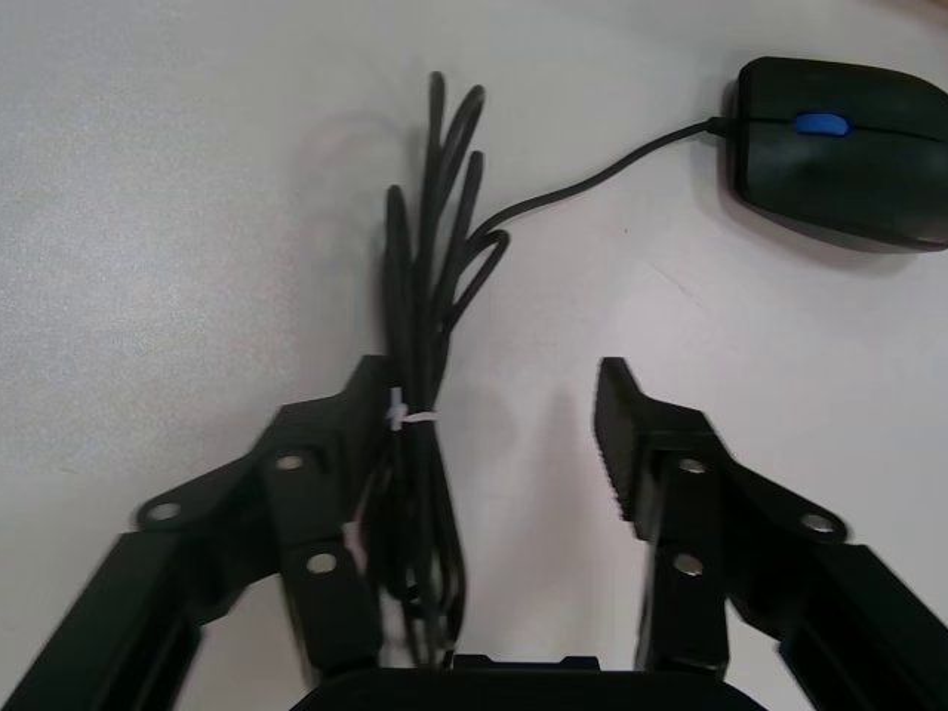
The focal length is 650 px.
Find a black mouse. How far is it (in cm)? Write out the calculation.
Pixel: (862, 148)
Edge pixels: (837, 231), (877, 68)
Size in pixels = √((877 - 837)² + (231 - 68)²) = 168 px
Real size ≈ 5.5 cm
Depth = focal length × real size / size in pixels = 650 × 5.5 / 168 = 21.3 cm
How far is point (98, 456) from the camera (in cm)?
16.1
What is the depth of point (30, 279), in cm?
15.9
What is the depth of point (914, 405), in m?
0.22
